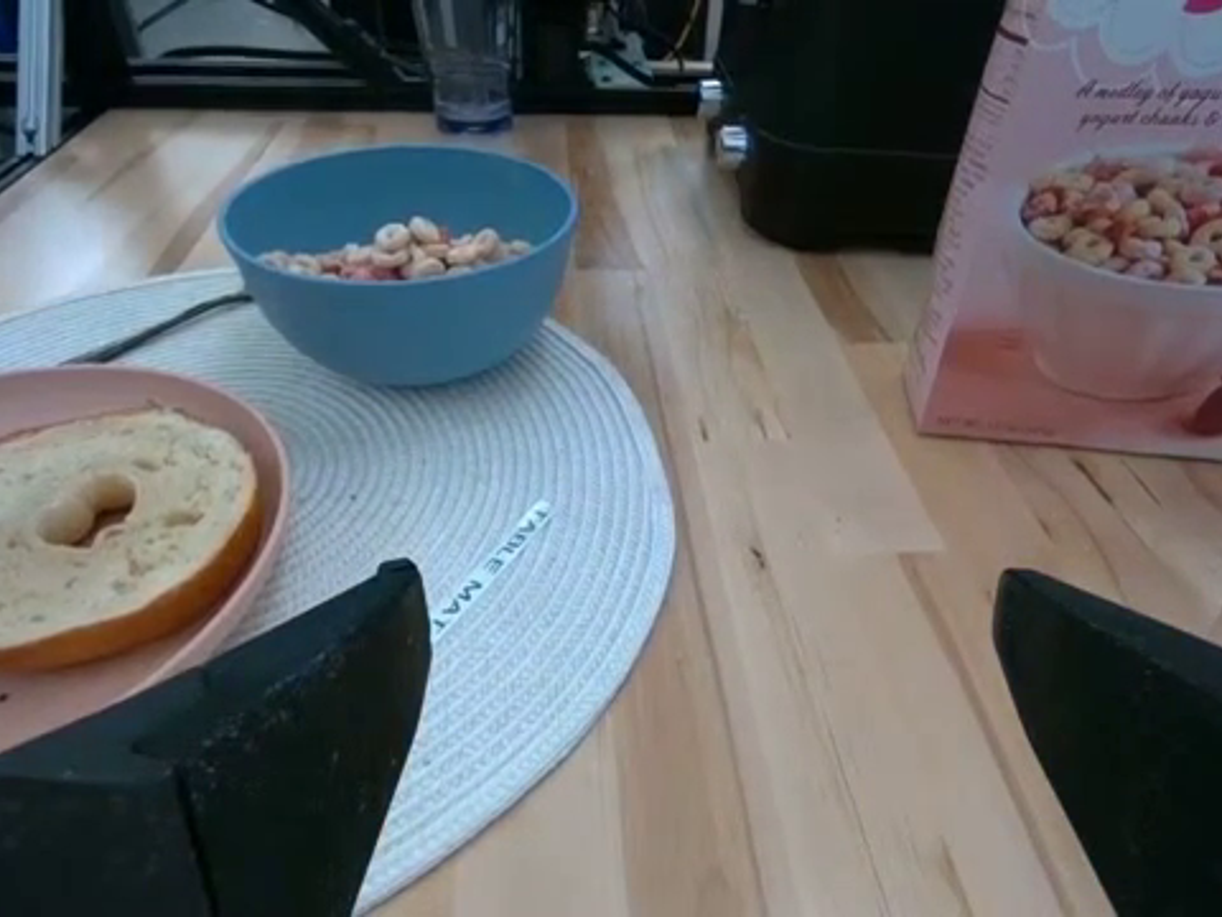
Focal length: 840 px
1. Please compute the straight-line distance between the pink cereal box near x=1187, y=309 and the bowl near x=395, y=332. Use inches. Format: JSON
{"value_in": 11.8}
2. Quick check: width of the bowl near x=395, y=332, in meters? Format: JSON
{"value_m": 0.127}
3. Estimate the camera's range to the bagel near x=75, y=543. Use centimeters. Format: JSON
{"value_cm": 27.6}
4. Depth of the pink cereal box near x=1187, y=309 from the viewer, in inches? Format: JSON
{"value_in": 12.1}
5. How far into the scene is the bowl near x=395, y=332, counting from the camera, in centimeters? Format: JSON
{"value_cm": 32.7}
